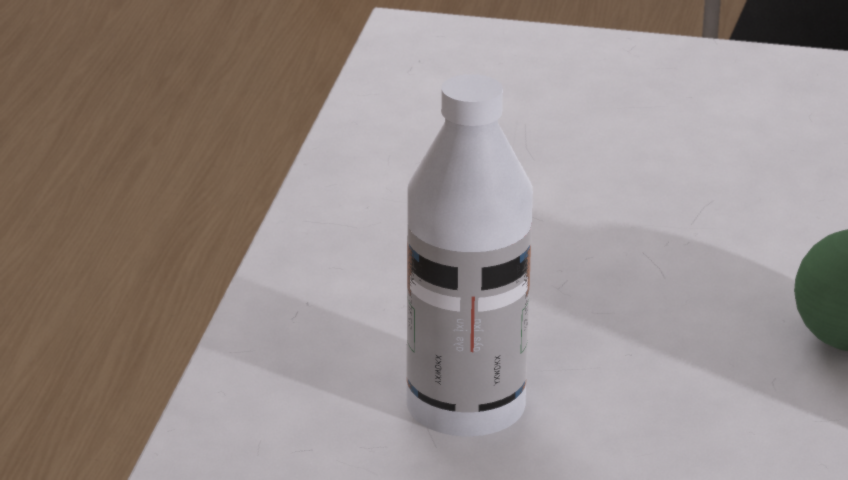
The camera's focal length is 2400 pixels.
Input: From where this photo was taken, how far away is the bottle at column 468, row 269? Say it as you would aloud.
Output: One hundred nineteen centimetres
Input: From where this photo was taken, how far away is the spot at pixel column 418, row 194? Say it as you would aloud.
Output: One hundred nineteen centimetres
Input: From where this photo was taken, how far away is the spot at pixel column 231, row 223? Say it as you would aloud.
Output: Two hundred ninety-nine centimetres
